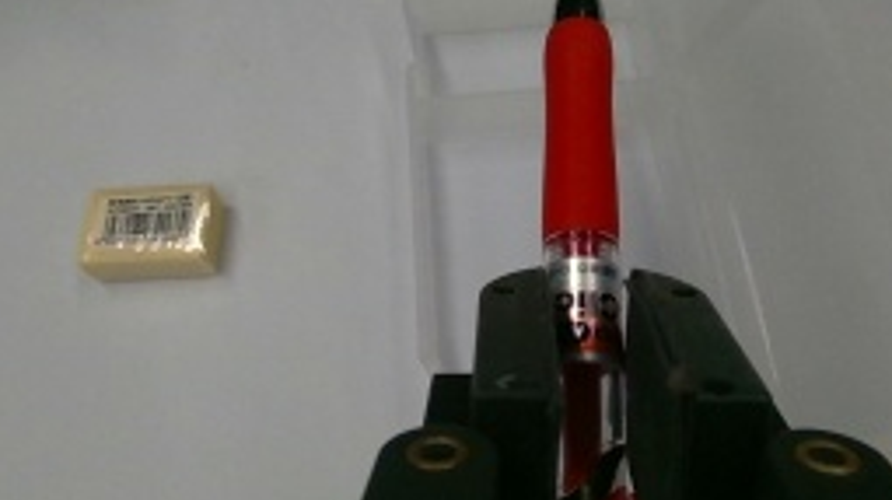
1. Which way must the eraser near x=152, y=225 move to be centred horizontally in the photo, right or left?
right
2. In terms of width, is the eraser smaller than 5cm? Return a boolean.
true
